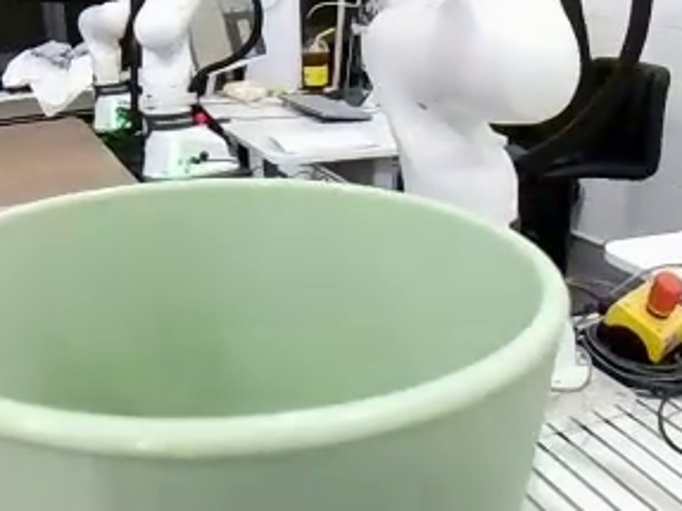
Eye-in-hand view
Query: Need depth of the spot at pixel (84, 483) from the camera.
[A] 66 millimetres [B] 96 millimetres [C] 139 millimetres [D] 45 millimetres
Result: [A]
Query: Which would the camera see as farther away: the spot at pixel (469, 276) or the tumbler at pixel (217, 481)?
[A] the tumbler at pixel (217, 481) [B] the spot at pixel (469, 276)
Result: [B]
Query: The spot at pixel (46, 34) nearer to the lens than the spot at pixel (17, 153)?
[A] Yes [B] No
Result: [B]
Query: I'd like the distance from the camera to the spot at pixel (1, 172).
[A] 3331 millimetres [B] 1922 millimetres [C] 5775 millimetres
Result: [B]
